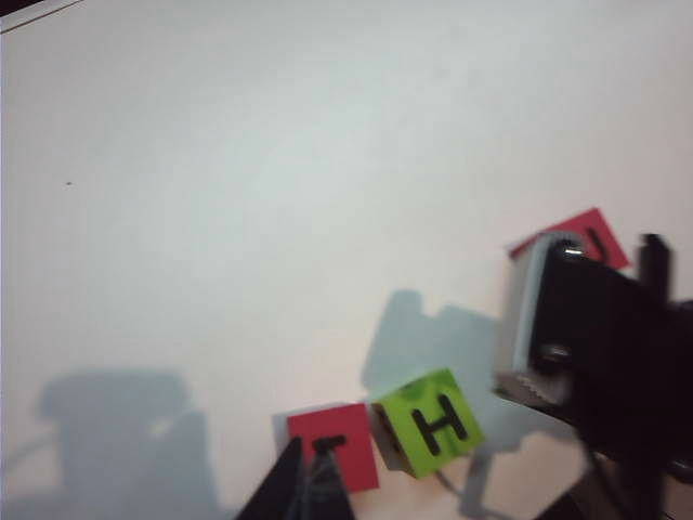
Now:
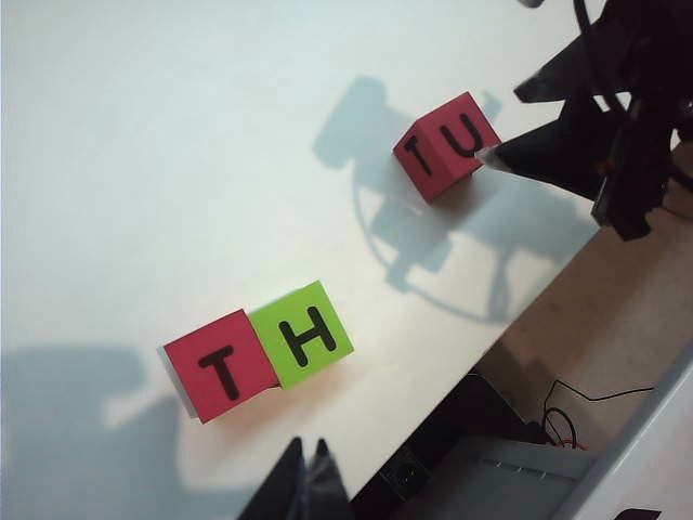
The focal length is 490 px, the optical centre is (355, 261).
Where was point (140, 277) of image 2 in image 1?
[267, 346]
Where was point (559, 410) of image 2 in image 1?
out of view
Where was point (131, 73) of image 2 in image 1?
[286, 155]
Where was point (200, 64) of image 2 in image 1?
[347, 151]
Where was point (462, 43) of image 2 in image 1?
[603, 149]
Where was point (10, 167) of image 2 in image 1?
[171, 229]
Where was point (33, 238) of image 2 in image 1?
[180, 297]
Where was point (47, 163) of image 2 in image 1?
[203, 229]
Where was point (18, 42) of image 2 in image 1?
[193, 119]
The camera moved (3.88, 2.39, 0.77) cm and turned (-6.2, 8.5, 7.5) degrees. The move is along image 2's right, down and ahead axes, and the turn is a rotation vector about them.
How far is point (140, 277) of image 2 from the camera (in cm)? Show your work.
Same point in image 1: (267, 346)
Lens distortion: small
With the camera's turn undone = (267, 346) rotated by (6.2, -8.5, -7.5) degrees = (200, 310)
Parallax in x = 200 − 140 = 60 px
Pixels from centre = 200 − 355 = -155 px
Depth = (focal length × move right − pixels from centre × move ahead) / parallax = (490 × 3.88 − (-155) × 0.77) / 60 = (1901.2 − (-119.35)) / 60 = 2020.55 / 60 = 33.7 cm
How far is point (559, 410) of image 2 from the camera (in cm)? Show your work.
Same point in image 1: out of view, so can't triangulate
Depth ≈ 120.3 cm
